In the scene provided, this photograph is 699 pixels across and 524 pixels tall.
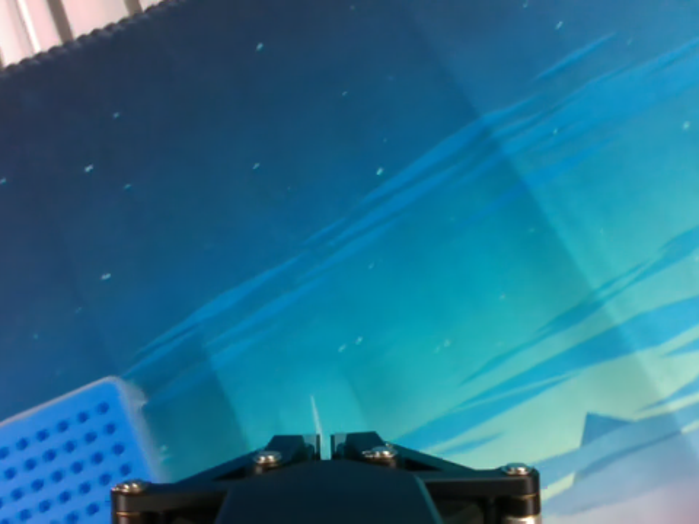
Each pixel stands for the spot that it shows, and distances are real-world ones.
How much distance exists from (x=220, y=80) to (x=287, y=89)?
1.42 inches

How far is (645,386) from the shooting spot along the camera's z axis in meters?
0.311

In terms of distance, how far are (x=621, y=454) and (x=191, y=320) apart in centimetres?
20.9

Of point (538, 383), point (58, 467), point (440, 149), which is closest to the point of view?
point (58, 467)

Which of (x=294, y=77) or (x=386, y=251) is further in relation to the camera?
(x=294, y=77)

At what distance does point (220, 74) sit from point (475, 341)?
0.192 metres

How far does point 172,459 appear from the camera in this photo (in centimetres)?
30.0

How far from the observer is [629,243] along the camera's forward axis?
329 mm

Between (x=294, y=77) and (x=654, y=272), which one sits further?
(x=294, y=77)

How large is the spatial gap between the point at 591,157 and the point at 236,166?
18.2cm

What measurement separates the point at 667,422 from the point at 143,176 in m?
0.279

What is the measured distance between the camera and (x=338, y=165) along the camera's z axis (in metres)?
0.338

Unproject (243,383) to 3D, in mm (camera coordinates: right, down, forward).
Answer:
(-50, 58, 309)

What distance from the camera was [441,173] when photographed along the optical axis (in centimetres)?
33.7

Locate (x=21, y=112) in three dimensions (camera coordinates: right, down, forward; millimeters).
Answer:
(-172, -78, 343)

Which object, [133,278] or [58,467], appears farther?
[133,278]

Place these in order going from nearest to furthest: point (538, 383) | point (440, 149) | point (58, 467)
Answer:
point (58, 467) < point (538, 383) < point (440, 149)

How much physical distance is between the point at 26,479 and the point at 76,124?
17.8 cm

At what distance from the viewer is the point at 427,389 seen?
0.309 m

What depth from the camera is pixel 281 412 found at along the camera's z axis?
306mm

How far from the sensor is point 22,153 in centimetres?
33.7

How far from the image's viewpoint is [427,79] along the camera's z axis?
0.351 metres

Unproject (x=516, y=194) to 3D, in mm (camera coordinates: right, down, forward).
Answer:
(84, -34, 335)
